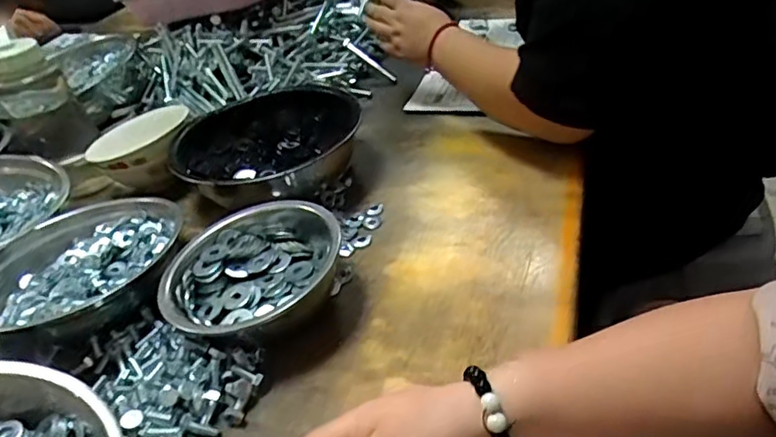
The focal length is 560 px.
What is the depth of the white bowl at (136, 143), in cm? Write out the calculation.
Edge pixels: (84, 158), (189, 110)
Physical size ≈ 15.6 cm
Apparent size = √((189 - 84)² + (158 - 110)²) = 115 px
Depth = focal length × physical size / apparent size = 560 × 15.6 / 115 = 76.0 cm
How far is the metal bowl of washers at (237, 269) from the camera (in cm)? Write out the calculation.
Edge pixels: (161, 315), (342, 233)
Physical size ≈ 19.7 cm
Apparent size = √((342 - 161)² + (315 - 233)²) = 199 px
Depth = focal length × physical size / apparent size = 560 × 19.7 / 199 = 55.4 cm
